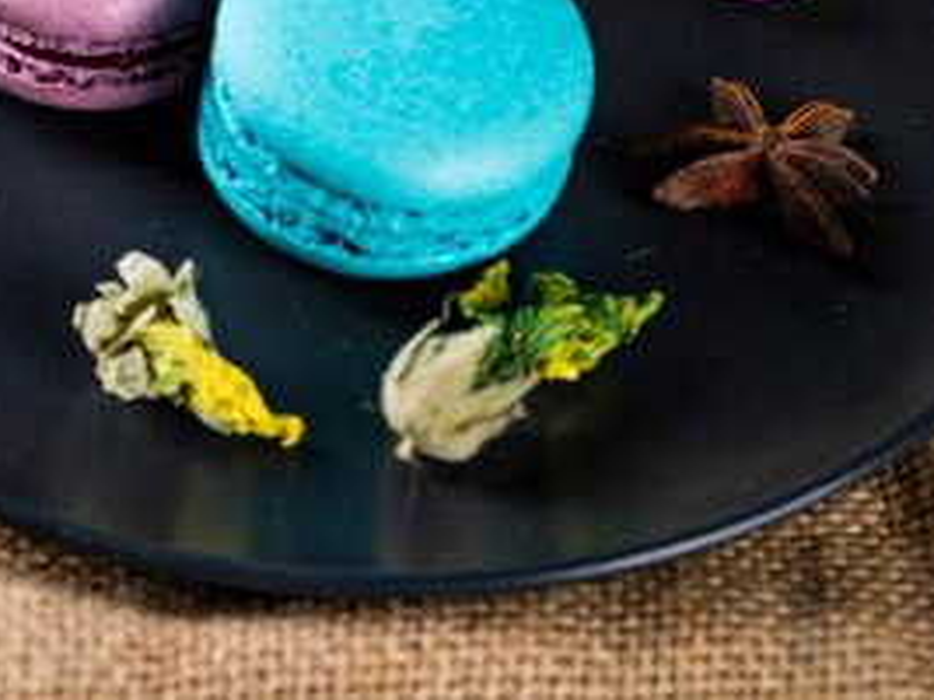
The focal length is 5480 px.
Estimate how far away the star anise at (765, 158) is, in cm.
64.6
